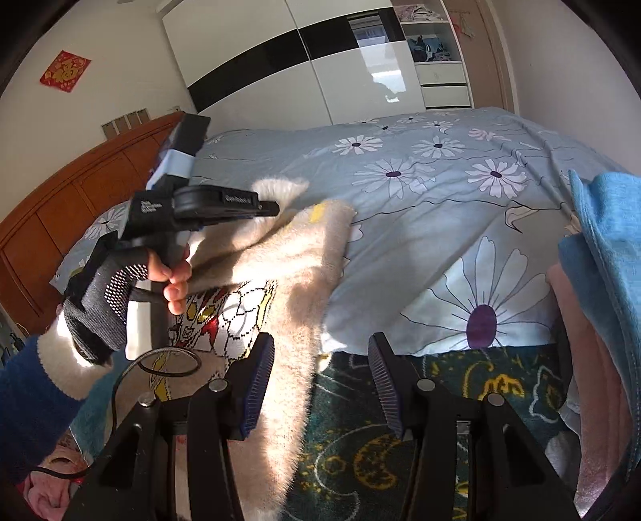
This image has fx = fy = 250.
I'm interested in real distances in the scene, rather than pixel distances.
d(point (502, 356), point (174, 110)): 91.0in
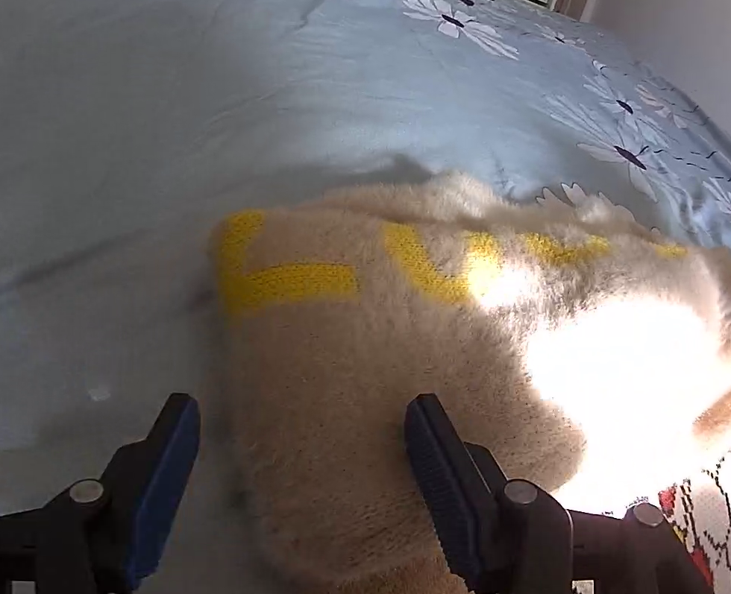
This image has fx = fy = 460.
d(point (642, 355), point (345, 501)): 5.2in
